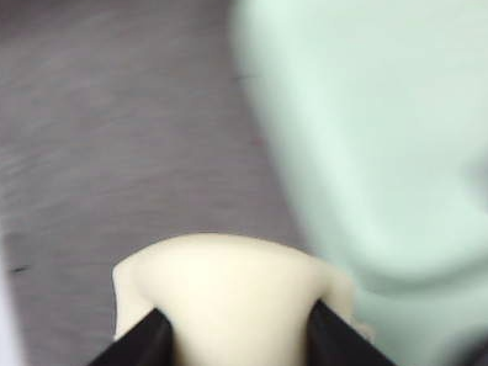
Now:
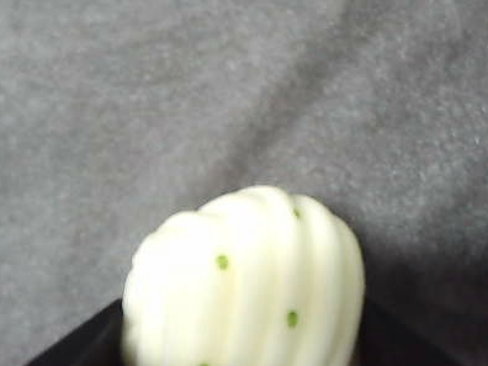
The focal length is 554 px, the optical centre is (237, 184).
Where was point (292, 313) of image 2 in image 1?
out of view
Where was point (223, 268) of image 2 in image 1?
out of view
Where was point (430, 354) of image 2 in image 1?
on the gripper
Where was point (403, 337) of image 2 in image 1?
on the gripper
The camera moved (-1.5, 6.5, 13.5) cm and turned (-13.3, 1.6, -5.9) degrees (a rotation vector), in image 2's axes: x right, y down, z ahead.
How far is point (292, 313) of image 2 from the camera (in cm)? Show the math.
Match in image 1: out of view, so can't triangulate
Depth: about 10.2 cm
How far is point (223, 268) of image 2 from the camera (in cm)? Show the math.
Match in image 1: out of view, so can't triangulate
Depth: about 10.3 cm
